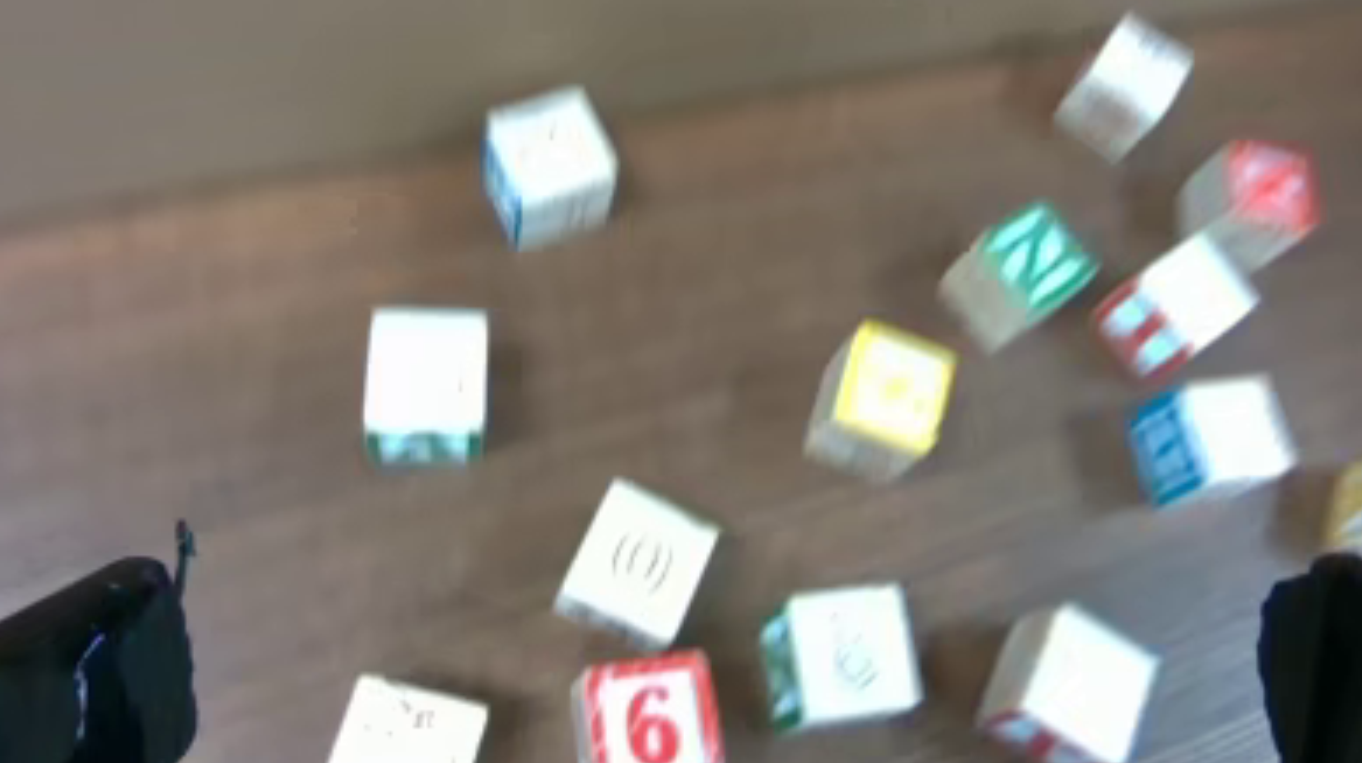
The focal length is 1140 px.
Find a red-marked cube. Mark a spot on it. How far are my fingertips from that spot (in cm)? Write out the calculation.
Where the fingertips would meet: at (735, 616), depth ≈ 9.5 cm
Red-marked cube: at (649, 729), depth ≈ 26.3 cm
Forward = object depth - fingertip depth = 26.3 - 9.5 = 16.8 cm
Right of the fingertips ≈ -2.2 cm
Down from the fingertips ≈ 8.6 cm
Distance = √(forward² + right² + down²) = √(16.8² + (-2.2)² + 8.6²) = 19.0 cm
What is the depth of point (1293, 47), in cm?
47.2
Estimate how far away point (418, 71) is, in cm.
32.1
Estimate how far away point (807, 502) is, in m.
0.33
